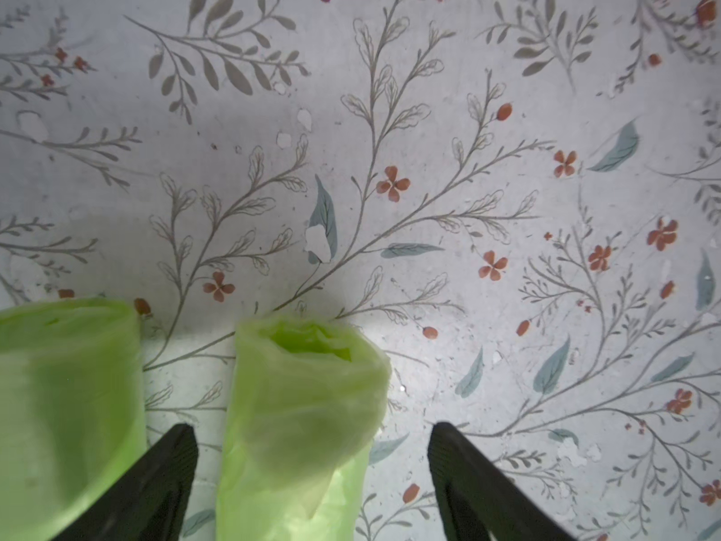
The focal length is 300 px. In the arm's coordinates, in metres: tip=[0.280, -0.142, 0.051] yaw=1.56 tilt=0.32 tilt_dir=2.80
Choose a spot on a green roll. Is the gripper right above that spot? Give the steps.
Green roll: at (48, 374)
Going straight down, the gripper lands at: (309, 366)
Offset right in the picture: about -0.077 m
Offset up in the picture: about 0.023 m, ignoring height (the point only appears below the landing spot because of the viewpoint)
Picture right, in the arm's axes = (cos(yaw), sin(yaw)) = (cos(1.56), sin(1.56)) = (0.011, 1.000)
Picture up, in the arm's axes = (-sin(yaw), cos(yaw)) = (-1.000, 0.011)
Move = offset right * picture right + offset up * picture up = -0.077 * (0.011, 1.000) + 0.023 * (-1.000, 0.011) = (-0.024, -0.077) m
New position = tip + move = (0.280, -0.142) + (-0.024, -0.077) = (0.256, -0.219) m
Length of the move = sqrt((-0.024)^2 + (-0.077)^2) = 0.081 m
Lined up (within 0.02 m)? 0.081 >= 0.02, so no
